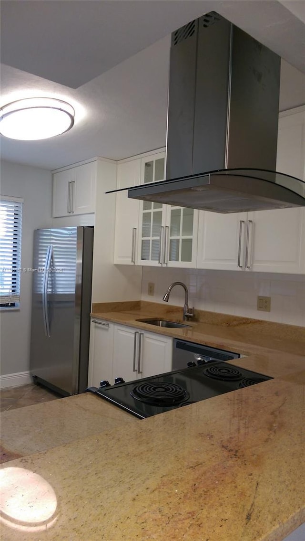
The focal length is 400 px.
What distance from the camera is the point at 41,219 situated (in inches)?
170

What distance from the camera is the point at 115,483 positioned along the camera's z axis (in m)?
0.79

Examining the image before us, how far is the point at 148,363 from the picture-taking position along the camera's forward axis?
122 inches

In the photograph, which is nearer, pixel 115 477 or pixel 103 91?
pixel 115 477

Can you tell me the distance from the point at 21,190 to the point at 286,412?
12.0 ft

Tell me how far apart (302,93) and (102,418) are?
202 cm

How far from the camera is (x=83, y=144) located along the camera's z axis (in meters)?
3.35

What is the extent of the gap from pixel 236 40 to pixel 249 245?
1440mm

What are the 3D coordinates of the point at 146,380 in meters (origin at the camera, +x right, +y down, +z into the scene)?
(-0.03, 0.48, 1.71)

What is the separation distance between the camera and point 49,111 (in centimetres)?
251

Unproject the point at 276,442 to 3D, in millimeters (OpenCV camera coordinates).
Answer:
(319, 440, 1017)

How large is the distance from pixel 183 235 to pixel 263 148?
1713mm

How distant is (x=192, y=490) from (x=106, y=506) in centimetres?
17

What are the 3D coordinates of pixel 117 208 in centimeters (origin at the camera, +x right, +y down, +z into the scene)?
(-34, -60, 387)

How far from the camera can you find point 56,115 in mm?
2561

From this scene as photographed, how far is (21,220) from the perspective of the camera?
4.17 m

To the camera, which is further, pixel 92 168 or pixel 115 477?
pixel 92 168

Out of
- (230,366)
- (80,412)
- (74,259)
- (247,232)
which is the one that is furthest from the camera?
(74,259)

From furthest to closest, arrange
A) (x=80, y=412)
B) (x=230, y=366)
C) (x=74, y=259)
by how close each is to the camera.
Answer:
(x=74, y=259) > (x=230, y=366) > (x=80, y=412)

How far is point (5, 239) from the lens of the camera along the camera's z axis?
13.4ft

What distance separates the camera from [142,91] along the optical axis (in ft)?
7.41

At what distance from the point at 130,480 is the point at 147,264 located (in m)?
2.77

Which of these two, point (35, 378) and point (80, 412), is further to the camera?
point (35, 378)
